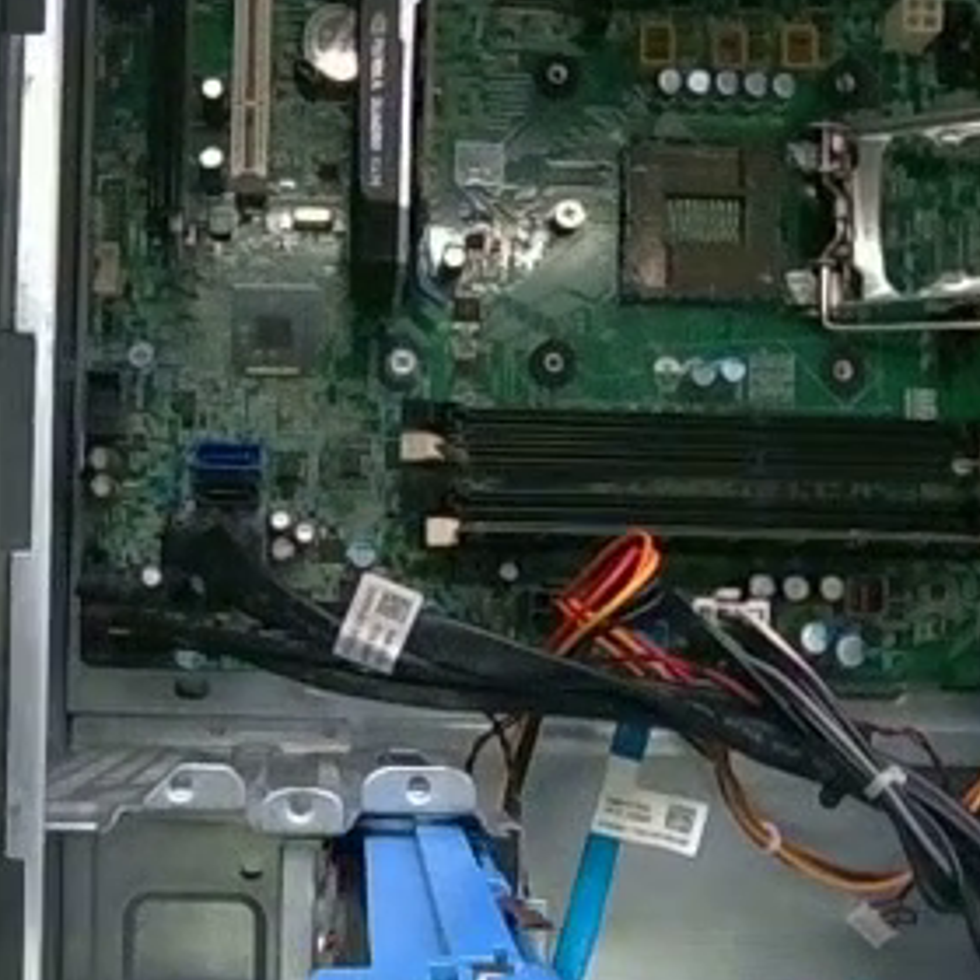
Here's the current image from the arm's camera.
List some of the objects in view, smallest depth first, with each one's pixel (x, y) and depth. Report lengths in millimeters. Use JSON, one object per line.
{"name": "orange wire", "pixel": [628, 565], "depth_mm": 290}
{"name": "orange wire", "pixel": [764, 834], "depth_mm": 345}

